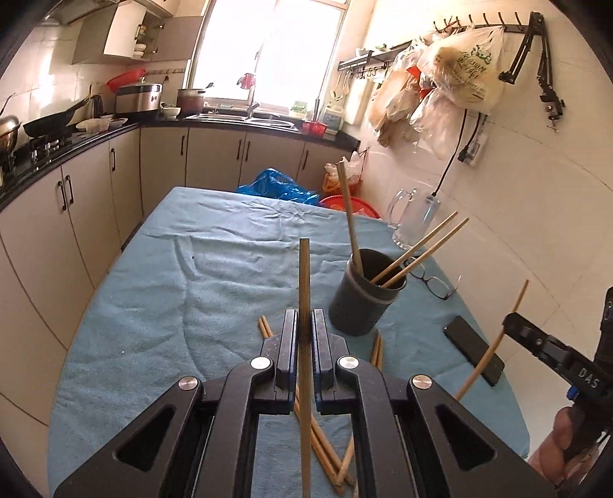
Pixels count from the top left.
Need depth of the blue cloth at (153, 299) from the camera.
I'd estimate 27.0 cm.
How do point (180, 91) and the dark holder at (364, 303) compare, which is closer to the camera?
Going with the dark holder at (364, 303).
Under 90 cm from the camera, point (236, 260)?
yep
i need the depth for point (361, 325)
Estimated at 30.6 cm.
